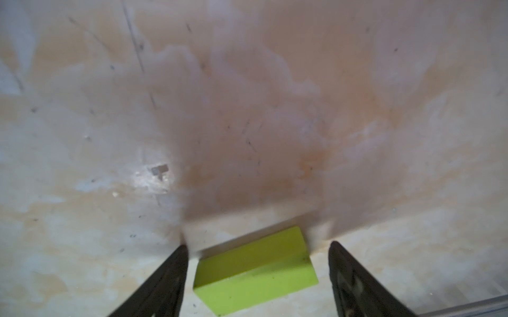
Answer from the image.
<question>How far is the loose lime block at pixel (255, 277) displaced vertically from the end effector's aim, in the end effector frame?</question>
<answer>Should be 0.6 centimeters down.</answer>
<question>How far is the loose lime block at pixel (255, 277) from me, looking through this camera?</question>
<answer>Estimated at 9.3 centimeters.</answer>
